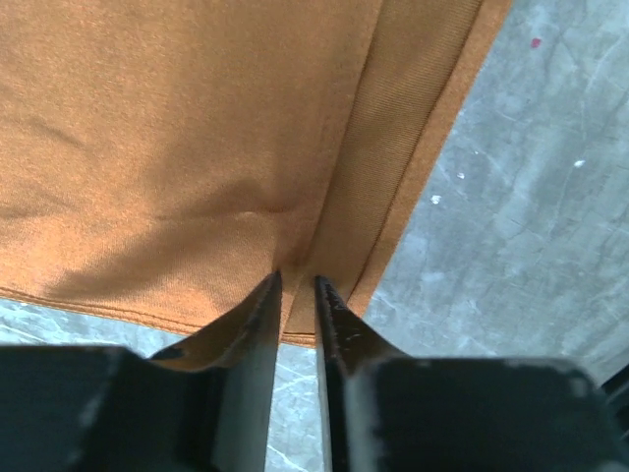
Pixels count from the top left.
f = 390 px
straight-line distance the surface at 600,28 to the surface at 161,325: 19 cm
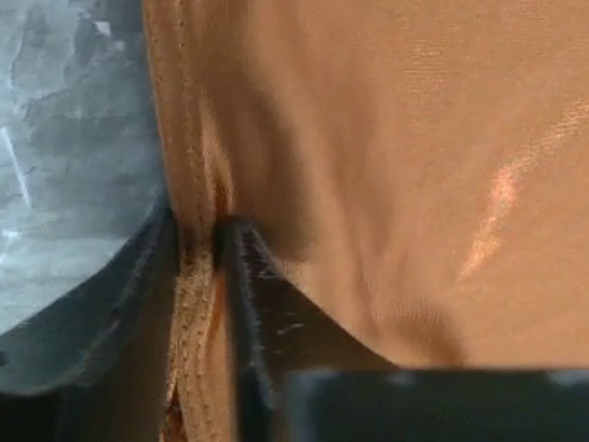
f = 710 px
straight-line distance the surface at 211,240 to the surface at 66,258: 3 cm
